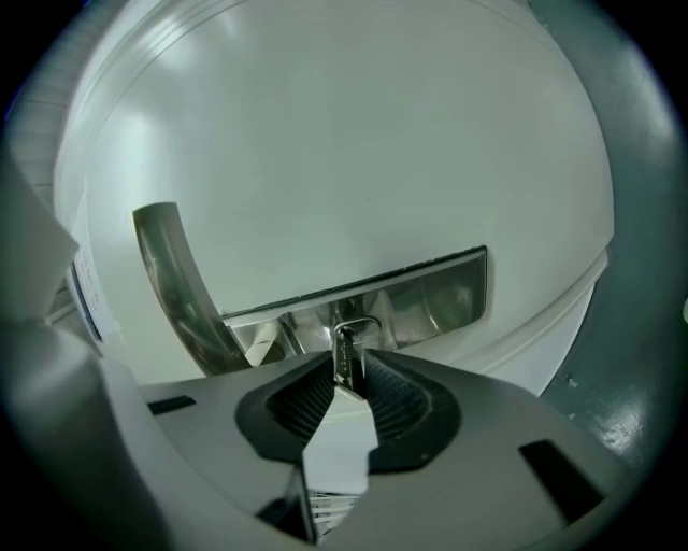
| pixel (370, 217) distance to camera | 12.9 centimeters |
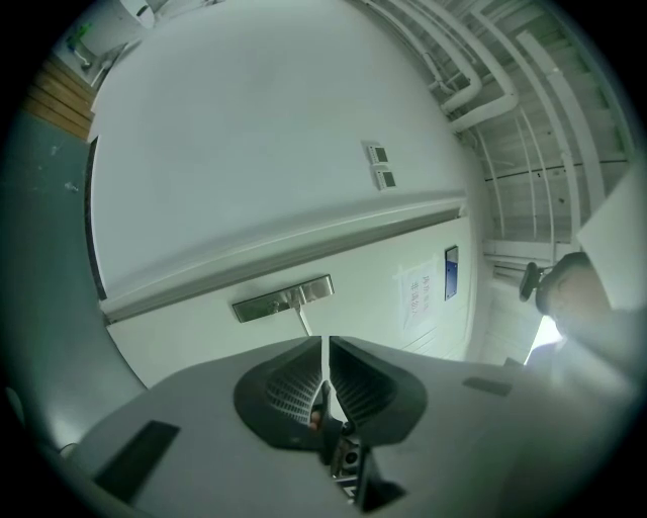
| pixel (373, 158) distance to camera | 54.5 centimeters |
